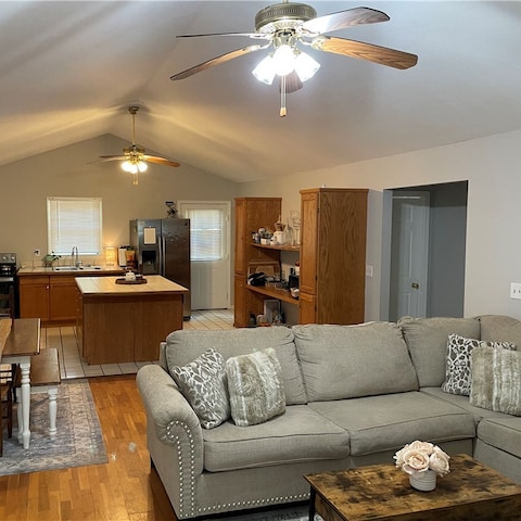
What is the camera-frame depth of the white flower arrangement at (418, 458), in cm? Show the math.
Edge pixels: (393, 456), (449, 460)
Real size across the line of sight ≈ 24.8 cm
Apparent size = √((449 - 393)² + (460 - 456)²) = 56 px
Focal length ≈ 510 px
Distance = focal length × real size / apparent size = 510 × 24.8 / 56 = 225.9 cm
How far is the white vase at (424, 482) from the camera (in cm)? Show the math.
Edge pixels: (409, 480), (436, 480)
Real size across the line of sight ≈ 12.4 cm
Apparent size = 436 - 409 = 27 px
Distance = focal length × real size / apparent size = 510 × 12.4 / 27 = 234.2 cm
